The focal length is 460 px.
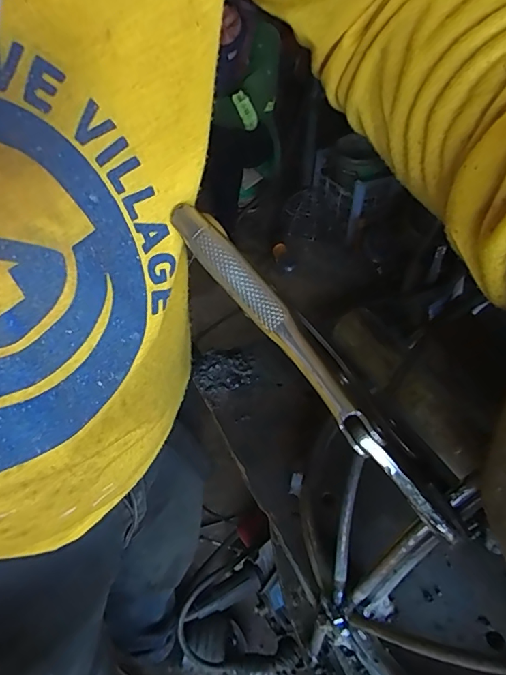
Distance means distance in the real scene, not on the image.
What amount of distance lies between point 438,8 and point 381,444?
163 mm

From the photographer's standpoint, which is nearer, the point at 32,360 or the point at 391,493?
the point at 32,360

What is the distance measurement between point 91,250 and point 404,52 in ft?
0.481

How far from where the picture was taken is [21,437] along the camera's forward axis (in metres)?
0.191

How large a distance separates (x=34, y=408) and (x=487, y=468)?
0.170 metres

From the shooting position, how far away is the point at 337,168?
5.717 ft

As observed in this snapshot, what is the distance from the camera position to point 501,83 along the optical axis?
15.4cm

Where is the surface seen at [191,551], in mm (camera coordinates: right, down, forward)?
(-81, 281, 605)

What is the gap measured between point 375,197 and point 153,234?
1.637 m

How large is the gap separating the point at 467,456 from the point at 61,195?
0.226m

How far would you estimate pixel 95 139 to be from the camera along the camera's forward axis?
168mm

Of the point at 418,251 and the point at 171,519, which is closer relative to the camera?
the point at 171,519

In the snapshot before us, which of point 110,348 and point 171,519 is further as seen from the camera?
point 171,519

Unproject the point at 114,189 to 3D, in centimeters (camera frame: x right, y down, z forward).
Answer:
(-5.4, -5.8, 18.2)

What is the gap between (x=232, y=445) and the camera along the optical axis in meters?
0.287

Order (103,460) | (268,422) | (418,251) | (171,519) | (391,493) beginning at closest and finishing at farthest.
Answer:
(103,460)
(391,493)
(268,422)
(171,519)
(418,251)

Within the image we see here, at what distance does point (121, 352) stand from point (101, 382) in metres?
0.015

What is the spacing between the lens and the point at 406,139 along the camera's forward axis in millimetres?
196

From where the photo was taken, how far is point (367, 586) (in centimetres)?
19.3

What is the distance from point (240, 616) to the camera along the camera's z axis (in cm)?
93.5

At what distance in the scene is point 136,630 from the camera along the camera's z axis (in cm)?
77.2

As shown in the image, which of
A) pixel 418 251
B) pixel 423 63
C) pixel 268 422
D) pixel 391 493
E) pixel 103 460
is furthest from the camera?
pixel 418 251

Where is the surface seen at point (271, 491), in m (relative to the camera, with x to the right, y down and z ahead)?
(0.011, 0.088, 0.265)
